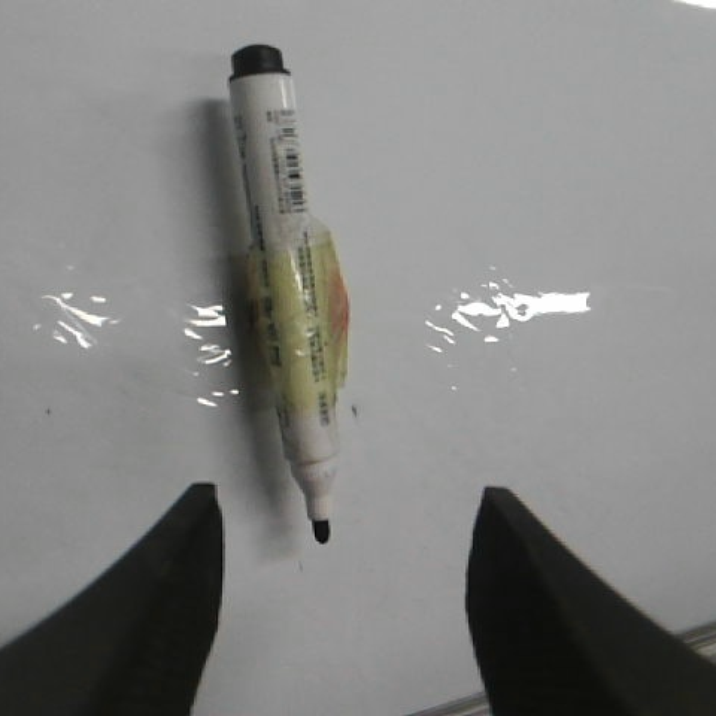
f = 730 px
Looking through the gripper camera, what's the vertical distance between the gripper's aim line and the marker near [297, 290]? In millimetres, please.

15 mm up

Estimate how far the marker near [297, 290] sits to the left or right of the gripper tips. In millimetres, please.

13 mm to the left

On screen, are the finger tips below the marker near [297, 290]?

yes

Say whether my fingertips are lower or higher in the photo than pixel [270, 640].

higher

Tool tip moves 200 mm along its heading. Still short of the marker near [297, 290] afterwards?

no

